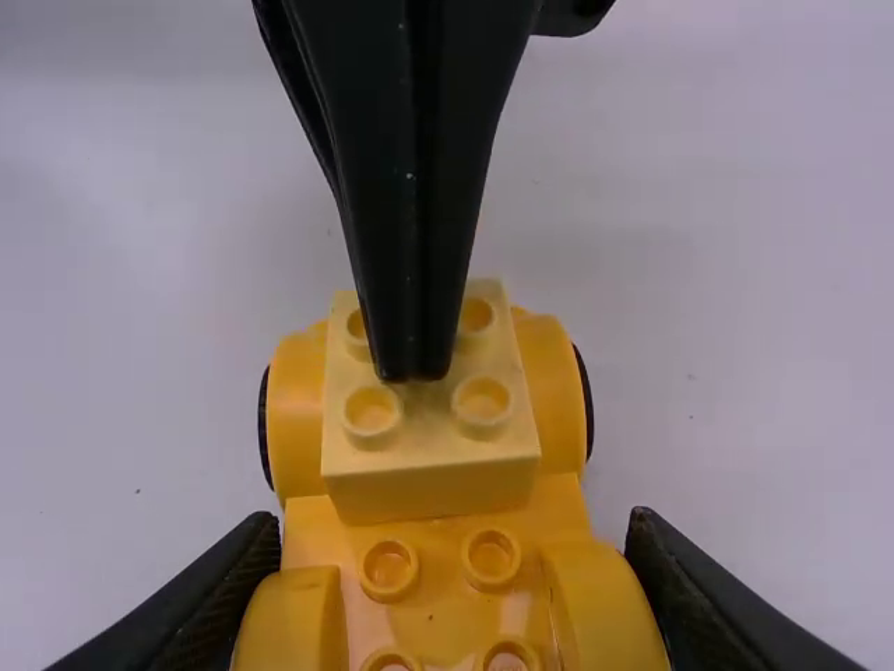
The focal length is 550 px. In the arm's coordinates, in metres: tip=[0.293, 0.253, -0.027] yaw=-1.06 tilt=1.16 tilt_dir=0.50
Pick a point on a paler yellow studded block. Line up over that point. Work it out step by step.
Paler yellow studded block: at (442, 448)
Going straight down, the gripper lands at: (452, 543)
Offset right in the picture: about -0.001 m
Offset up in the picture: about 0.003 m
Picture right, in the arm's axes = (cos(yaw), sin(yaw)) = (cos(-1.06), sin(-1.06)) = (0.489, -0.872)
Picture up, in the arm's axes = (-sin(yaw), cos(yaw)) = (0.872, 0.489)
Move = offset right * picture right + offset up * picture up = -0.001 * (0.489, -0.872) + 0.003 * (0.872, 0.489) = (0.002, 0.002) m
Goal = tip + move = (0.293, 0.253) + (0.002, 0.002) = (0.295, 0.255) m
Length of the move = sqrt(0.002^2 + 0.002^2) = 0.003 m
Lined up to begin with (within 0.02 m)? 0.003 < 0.02, so yes
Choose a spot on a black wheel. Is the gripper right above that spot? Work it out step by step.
Black wheel: at (581, 366)
Going straight down, the gripper lands at: (452, 543)
Offset right in the picture: about 0.025 m
Offset up in the picture: about 0.027 m
Picture right, in the arm's axes = (cos(yaw), sin(yaw)) = (cos(-1.06), sin(-1.06)) = (0.489, -0.872)
Picture up, in the arm's axes = (-sin(yaw), cos(yaw)) = (0.872, 0.489)
Move = offset right * picture right + offset up * picture up = 0.025 * (0.489, -0.872) + 0.027 * (0.872, 0.489) = (0.036, -0.009) m
Goal = tip + move = (0.293, 0.253) + (0.036, -0.009) = (0.329, 0.244) m
Length of the move = sqrt(0.036^2 + (-0.009)^2) = 0.037 m
Lined up (within 0.02 m)? 0.037 >= 0.02, so no
